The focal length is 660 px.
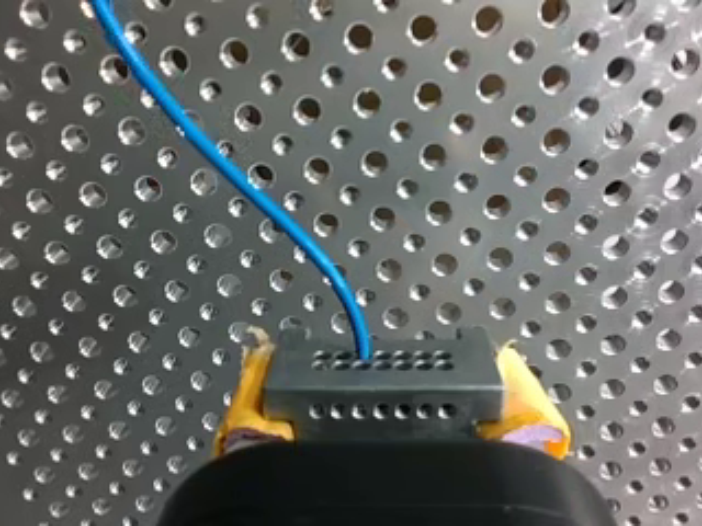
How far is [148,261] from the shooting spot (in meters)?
0.25

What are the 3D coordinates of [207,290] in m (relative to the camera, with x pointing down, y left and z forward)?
(0.010, 0.054, 0.250)

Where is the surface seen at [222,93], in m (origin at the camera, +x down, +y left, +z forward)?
(-0.056, 0.042, 0.220)

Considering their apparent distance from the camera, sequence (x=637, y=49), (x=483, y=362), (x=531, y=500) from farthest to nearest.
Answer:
(x=637, y=49), (x=483, y=362), (x=531, y=500)

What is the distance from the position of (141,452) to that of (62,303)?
0.241ft

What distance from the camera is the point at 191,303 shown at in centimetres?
25.2

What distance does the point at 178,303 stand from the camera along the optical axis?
25.3 centimetres

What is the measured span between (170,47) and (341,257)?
9.0 centimetres

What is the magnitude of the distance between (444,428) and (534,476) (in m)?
0.03

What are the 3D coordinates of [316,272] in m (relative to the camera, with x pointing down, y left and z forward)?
(0.004, 0.013, 0.243)

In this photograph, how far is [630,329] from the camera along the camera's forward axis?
9.66 inches

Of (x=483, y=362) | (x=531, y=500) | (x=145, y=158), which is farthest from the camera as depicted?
(x=145, y=158)

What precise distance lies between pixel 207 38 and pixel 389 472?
0.568 ft

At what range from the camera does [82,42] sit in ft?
0.72

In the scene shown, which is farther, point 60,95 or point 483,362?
point 60,95

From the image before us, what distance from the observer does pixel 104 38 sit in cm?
21.6

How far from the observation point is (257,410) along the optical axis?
11.5cm

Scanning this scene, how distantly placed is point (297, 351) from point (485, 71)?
13.2cm

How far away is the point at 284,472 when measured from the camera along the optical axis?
0.263 ft

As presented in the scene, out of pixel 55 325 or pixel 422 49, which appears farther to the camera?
pixel 55 325

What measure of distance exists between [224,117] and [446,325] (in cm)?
10.9

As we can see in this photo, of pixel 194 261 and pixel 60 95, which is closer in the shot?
pixel 60 95

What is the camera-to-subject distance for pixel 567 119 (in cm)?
21.6
